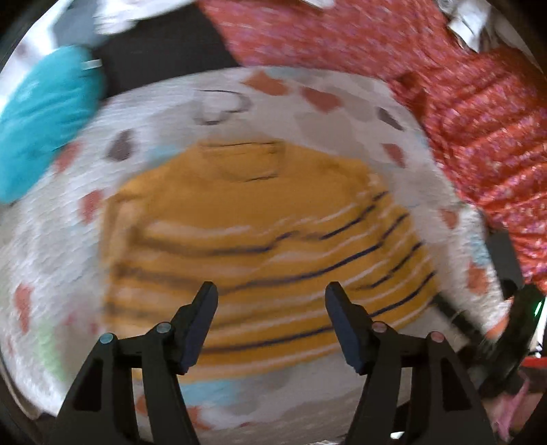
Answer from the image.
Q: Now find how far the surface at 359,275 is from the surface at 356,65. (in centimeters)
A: 55 cm
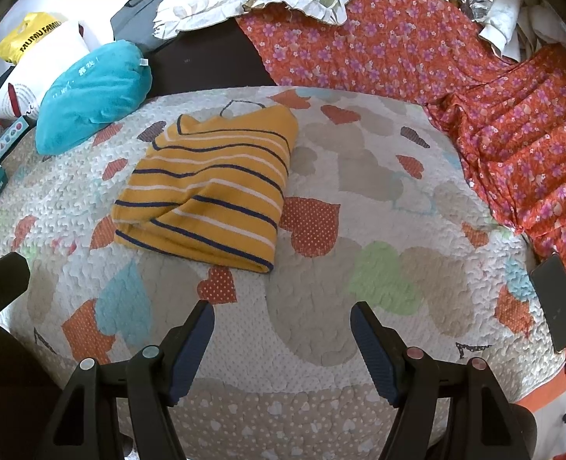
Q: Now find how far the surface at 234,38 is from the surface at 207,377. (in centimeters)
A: 67 cm
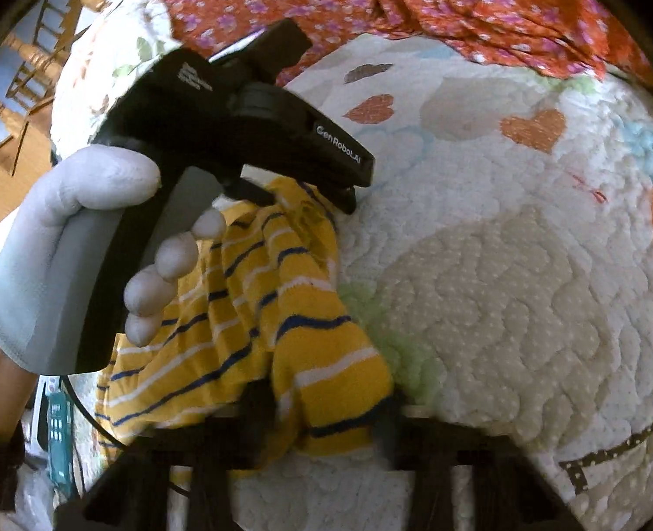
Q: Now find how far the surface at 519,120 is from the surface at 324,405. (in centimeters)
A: 22 cm
